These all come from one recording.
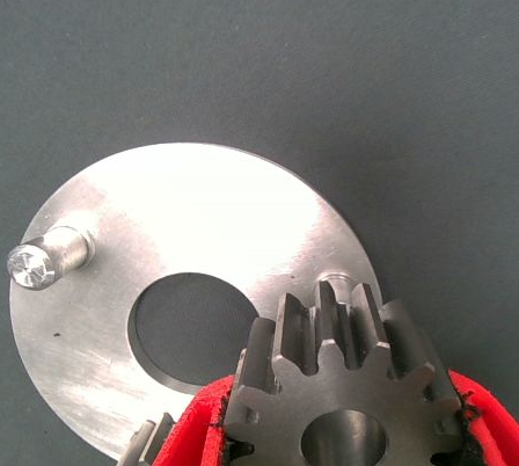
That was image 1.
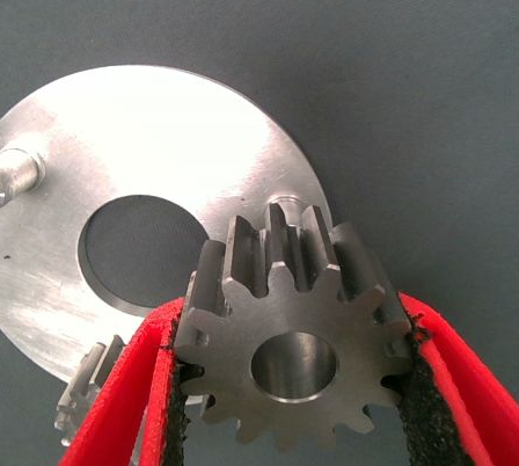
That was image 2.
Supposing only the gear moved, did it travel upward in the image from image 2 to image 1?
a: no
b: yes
a
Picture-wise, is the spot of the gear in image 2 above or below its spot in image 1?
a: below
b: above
b
